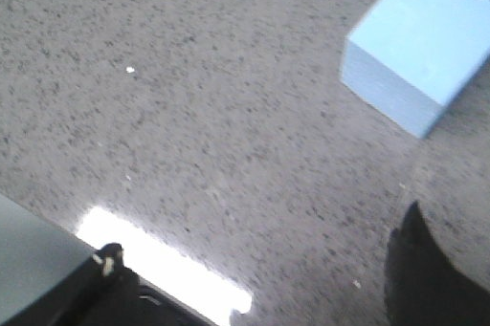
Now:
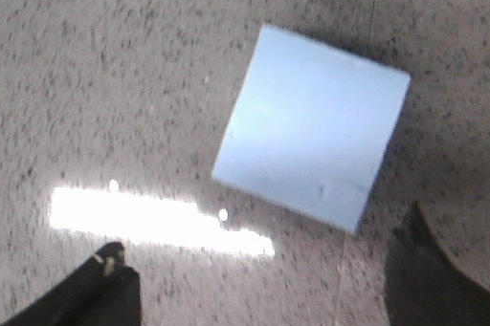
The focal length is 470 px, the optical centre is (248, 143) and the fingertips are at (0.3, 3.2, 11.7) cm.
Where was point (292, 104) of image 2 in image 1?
[423, 10]
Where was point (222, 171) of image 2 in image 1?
[358, 38]
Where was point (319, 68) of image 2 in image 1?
out of view
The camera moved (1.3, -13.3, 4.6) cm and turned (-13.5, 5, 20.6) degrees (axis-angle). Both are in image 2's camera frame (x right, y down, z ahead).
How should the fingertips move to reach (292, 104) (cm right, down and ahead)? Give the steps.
Match in image 1: (423, 10)
Lens distortion: small
Corrected for the turn = (423, 10) rotated by (13.5, -5, -20.6) degrees = (312, -167)
Disparity in y = -167 - 104 = -271 px
Pixels from centre = -167 - 143 = -310 px
Depth = (focal length * move down - pixels from centre * move ahead) / disparity = (470 * (-13.3) - (-310) * 4.6) / (-271) = (-6251 - (-1426)) / (-271) = -4825 / (-271) = 17.8 cm
Right of the camera = (x - centre x) * depth / focal length = (292 - 248) * 17.8 / 470 = 1.7 cm
Down from the camera = (y - centre y) * depth / focal length = (104 - 143) * 17.8 / 470 = -1.5 cm
Offset = (right, down, depth) - fingertips = (1.7, -1.5, 17.8) - (0.3, 3.2, 11.7) = (1.4, -4.7, 6.1) cm
Would the fingertips close on that exact spot? no
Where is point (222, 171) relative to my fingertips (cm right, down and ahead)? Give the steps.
Match in image 1: (358, 38)
Lens distortion: small
Corrected for the turn = (358, 38) rotated by (13.5, -5, -20.6) degrees = (256, -111)
Disparity in y = -111 - 171 = -282 px
Pixels from centre = -111 - 143 = -254 px
Depth = (focal length * move down - pixels from centre * move ahead) / disparity = (470 * (-13.3) - (-254) * 4.6) / (-282) = (-6251 - (-1168.4)) / (-282) = -5082.6 / (-282) = 18.0 cm
Right of the camera = (x - centre x) * depth / focal length = (222 - 248) * 18.0 / 470 = -1.0 cm
Down from the camera = (y - centre y) * depth / focal length = (171 - 143) * 18.0 / 470 = 1.1 cm
Offset = (right, down, depth) - fingertips = (-1.0, 1.1, 18.0) - (0.3, 3.2, 11.7) = (-1.3, -2.1, 6.3) cm
Would the fingertips close on that exact spot? no
